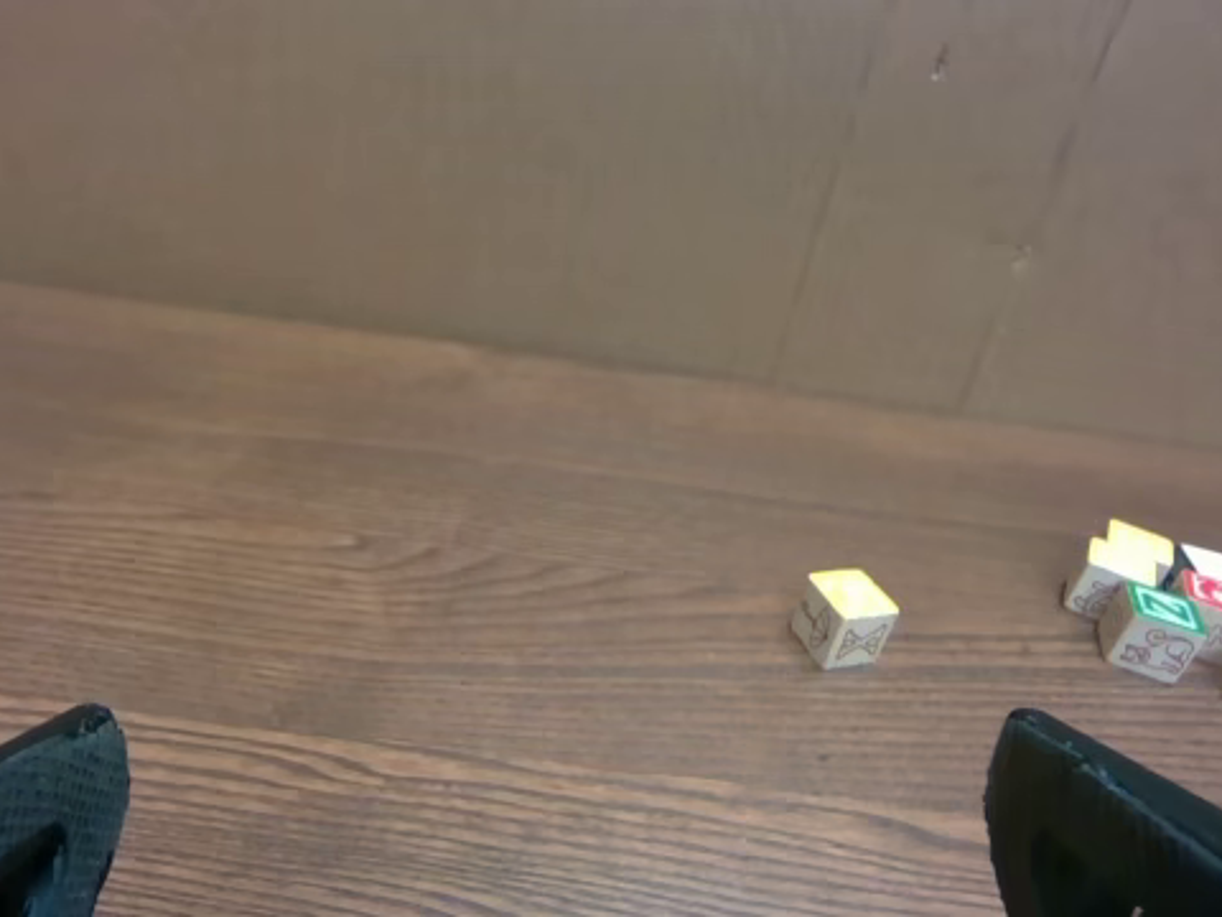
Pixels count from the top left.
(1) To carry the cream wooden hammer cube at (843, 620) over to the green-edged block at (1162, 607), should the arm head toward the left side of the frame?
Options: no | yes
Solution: no
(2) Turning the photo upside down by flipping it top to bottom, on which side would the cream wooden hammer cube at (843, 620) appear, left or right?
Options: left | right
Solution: right
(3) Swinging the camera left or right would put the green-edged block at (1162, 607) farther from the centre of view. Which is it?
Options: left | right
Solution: left
